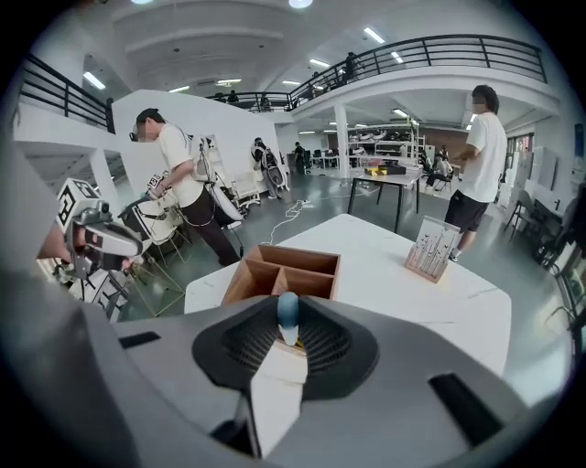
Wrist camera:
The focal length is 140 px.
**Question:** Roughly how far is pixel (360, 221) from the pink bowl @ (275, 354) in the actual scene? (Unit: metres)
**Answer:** not in view

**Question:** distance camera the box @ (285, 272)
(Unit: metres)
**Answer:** approx. 0.25 m

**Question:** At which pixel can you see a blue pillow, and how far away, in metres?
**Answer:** not in frame

